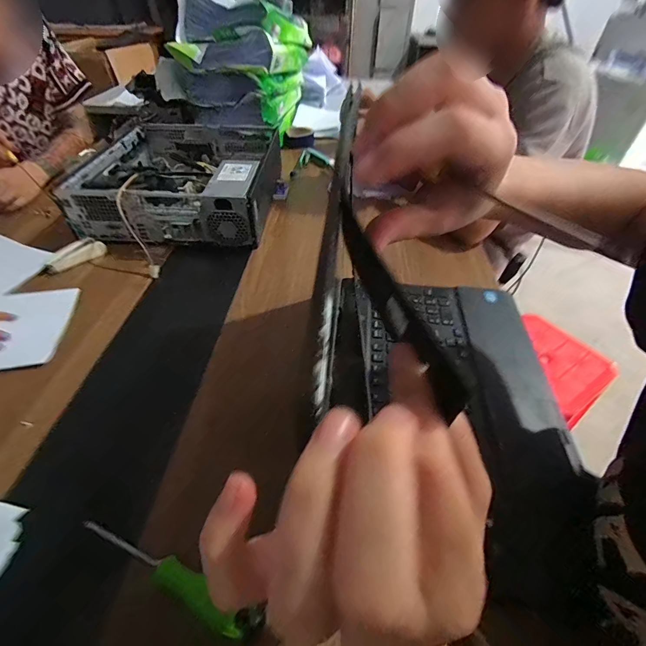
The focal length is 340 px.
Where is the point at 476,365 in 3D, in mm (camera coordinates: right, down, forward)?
(188, 52, 417)

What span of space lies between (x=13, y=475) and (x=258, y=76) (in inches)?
36.67

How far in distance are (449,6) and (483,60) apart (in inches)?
4.69

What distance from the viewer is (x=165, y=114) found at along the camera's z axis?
3.528 ft

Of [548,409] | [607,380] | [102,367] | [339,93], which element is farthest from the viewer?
[339,93]

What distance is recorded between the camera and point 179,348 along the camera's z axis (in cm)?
54.8

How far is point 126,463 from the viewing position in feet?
1.42

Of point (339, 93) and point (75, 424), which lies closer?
point (75, 424)

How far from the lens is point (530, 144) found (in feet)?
1.93

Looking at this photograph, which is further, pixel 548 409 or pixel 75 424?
pixel 75 424

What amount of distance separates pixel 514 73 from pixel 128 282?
841 mm

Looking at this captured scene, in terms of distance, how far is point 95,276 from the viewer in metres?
0.56

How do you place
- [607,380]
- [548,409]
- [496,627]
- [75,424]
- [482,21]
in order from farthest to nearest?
[607,380], [482,21], [75,424], [548,409], [496,627]

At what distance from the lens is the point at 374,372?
408 mm

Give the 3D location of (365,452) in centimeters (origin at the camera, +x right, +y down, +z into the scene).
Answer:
(1.0, 3.0, 7.9)

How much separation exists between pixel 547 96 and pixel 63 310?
84.0cm

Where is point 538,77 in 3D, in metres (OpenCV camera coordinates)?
(0.384, -0.438, 0.606)

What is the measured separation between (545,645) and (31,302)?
0.71 metres

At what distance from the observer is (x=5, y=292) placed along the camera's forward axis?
527mm

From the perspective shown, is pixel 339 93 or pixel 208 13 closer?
pixel 208 13

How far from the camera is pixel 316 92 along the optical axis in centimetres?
124.5

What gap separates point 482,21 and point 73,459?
38.38 inches

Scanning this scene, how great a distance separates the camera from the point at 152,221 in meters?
0.62
